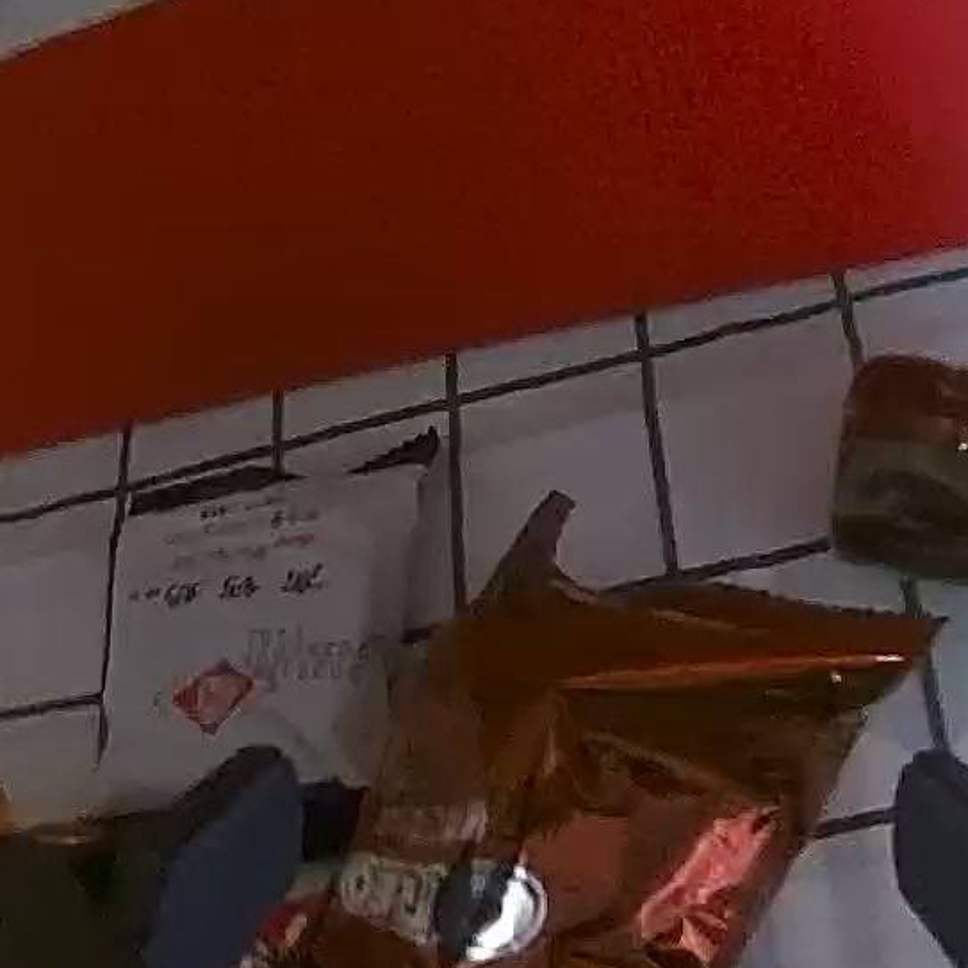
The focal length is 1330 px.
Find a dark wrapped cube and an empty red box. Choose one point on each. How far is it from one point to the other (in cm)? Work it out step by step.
Dark wrapped cube: pixel (940, 471), depth ≈ 19.3 cm
Empty red box: pixel (360, 177), depth ≈ 20.6 cm
Offset in the image plane ≈ 10.0 cm
Depth offset = 20.6 - 19.3 = 1.3 cm
Distance = sqrt(offset in the image plane^2 + depth offset^2) = sqrt(10.0^2 + 1.3^2) = 10.1 cm
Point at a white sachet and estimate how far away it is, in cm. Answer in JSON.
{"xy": [254, 623], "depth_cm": 22.4}
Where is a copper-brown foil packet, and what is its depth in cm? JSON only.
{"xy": [610, 819], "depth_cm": 16.1}
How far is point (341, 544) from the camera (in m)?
0.228
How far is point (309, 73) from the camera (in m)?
0.182
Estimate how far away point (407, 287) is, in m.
0.238
